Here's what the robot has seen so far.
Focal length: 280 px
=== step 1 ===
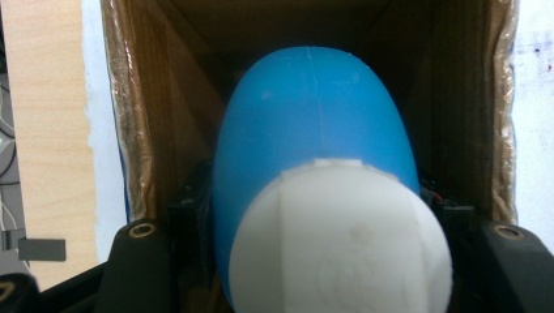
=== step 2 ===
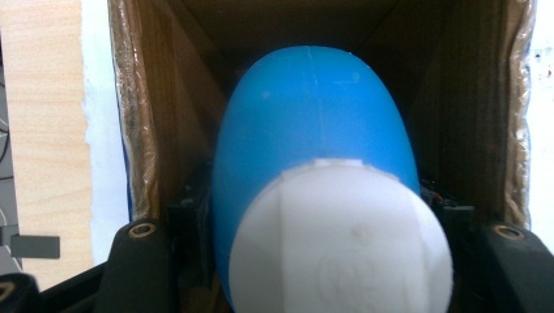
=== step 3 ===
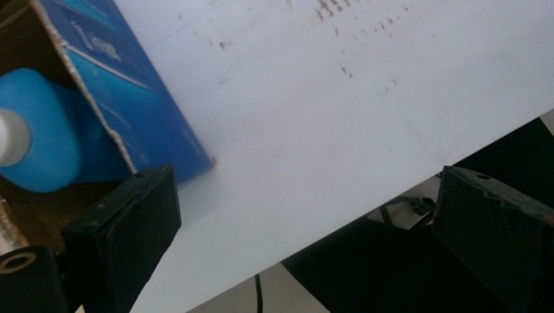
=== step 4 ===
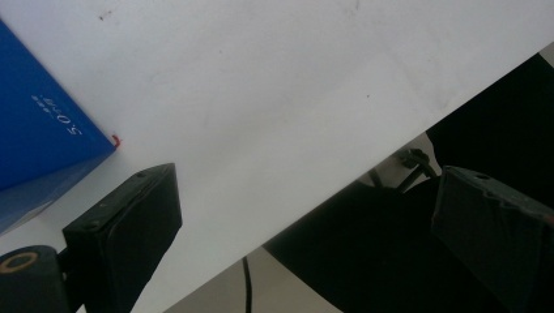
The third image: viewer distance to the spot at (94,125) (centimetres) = 19.9
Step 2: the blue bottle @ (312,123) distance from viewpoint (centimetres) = 6.9
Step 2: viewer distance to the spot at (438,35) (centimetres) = 8.6
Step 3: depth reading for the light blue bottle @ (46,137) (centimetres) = 16.7
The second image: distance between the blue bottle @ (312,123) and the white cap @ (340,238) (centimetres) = 2.8
